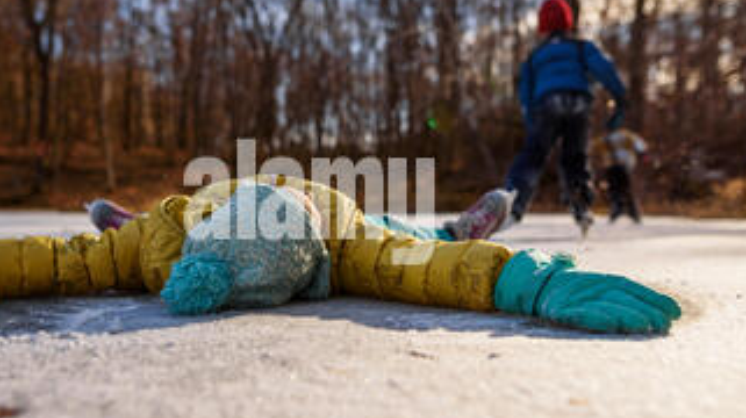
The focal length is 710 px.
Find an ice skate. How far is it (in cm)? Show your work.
Position in the image: (486, 217)
Edges: (454, 235), (514, 198)
Size in pixels = √((514 − 454)² + (235 − 198)²) = 70 px
Physical size ≈ 15.7 cm
Distance from the camera = focal length × physical size ÷ size in pixels = 710 × 15.7 ÷ 70 = 159.2 cm
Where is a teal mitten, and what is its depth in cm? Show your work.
Position in the image: (579, 296)
Edges: (500, 277), (677, 316)
Size in pixels = √((677 − 500)² + (316 − 277)²) = 181 px
Physical size ≈ 22.3 cm
Distance from the camera = focal length × physical size ÷ size in pixels = 710 × 22.3 ÷ 181 = 87.5 cm
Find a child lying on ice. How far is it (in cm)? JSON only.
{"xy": [263, 261], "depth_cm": 98.3}
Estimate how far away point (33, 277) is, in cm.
108.4
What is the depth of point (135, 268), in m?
1.15
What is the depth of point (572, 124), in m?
2.20
